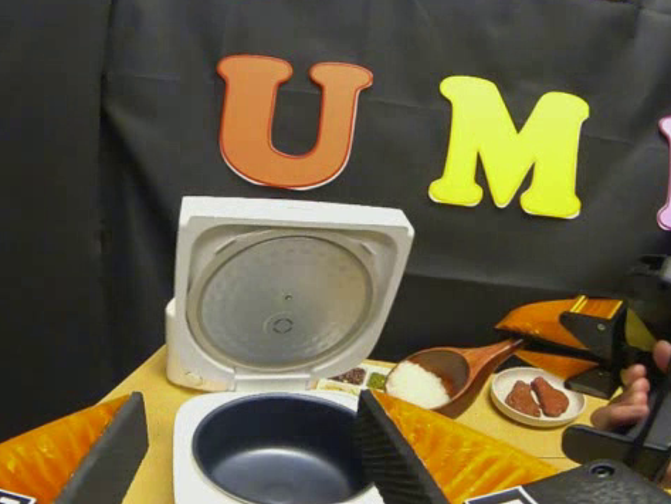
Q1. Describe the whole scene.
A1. An open white appliance with a dark inner pot sits on a light wooden table, with food and a wooden scoop behind it. Large colourful letters hang on a black cloth backdrop. Orange and black gripper fingers show at the bottom, and another gripper is at the right near a person's hand.

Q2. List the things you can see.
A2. A rice cooker, a wooden scoop holding white rice, a small dish with two reddish-brown pieces of food, a container of small toppings, colourful letters, a black cloth, a wooden table, grippers and part of a hand.

Q3. whats closer to the camera the rice cooker @ 285,460 or the spot at 291,195
A3. the rice cooker @ 285,460

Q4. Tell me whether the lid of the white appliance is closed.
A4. No, it's open.

Q5. Estimate the distance between the camera and the spot at 107,29.
A5. 746 mm

